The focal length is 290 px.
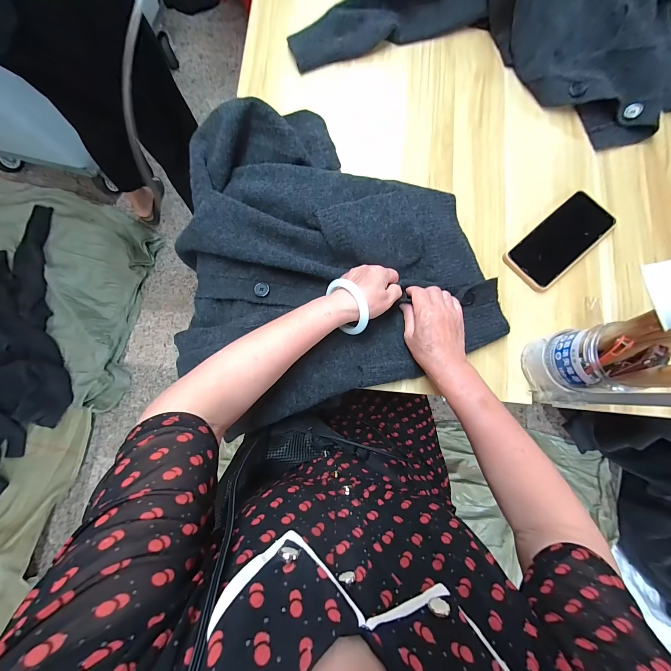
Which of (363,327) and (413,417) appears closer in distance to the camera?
(363,327)

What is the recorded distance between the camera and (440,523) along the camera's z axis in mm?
245

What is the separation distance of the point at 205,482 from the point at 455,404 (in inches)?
10.57

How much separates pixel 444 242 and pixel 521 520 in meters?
0.342

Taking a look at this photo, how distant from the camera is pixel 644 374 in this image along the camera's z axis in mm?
264

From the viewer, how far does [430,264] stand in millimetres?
413

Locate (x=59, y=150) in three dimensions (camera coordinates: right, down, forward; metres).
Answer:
(-1.002, -0.671, 1.060)

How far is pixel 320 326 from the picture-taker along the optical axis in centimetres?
31.9

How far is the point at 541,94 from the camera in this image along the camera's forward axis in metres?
0.460

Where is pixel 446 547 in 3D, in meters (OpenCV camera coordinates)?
(0.084, 0.162, 0.222)

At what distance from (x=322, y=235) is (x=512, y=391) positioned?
0.342 metres

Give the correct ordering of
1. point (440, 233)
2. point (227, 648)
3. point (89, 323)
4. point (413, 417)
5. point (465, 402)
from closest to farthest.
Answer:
point (227, 648)
point (465, 402)
point (440, 233)
point (413, 417)
point (89, 323)

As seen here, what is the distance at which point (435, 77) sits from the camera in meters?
0.493

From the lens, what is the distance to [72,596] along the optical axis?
0.139 meters

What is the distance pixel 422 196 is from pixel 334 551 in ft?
1.413

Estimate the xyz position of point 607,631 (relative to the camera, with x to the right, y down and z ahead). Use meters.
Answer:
(0.173, 0.188, 0.186)

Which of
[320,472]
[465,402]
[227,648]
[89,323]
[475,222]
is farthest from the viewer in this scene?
[89,323]

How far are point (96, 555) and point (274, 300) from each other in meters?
0.317

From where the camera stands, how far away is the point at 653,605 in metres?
0.963

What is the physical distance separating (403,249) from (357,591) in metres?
0.364

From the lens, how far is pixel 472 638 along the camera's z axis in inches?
6.44

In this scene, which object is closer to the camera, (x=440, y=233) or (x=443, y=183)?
(x=440, y=233)
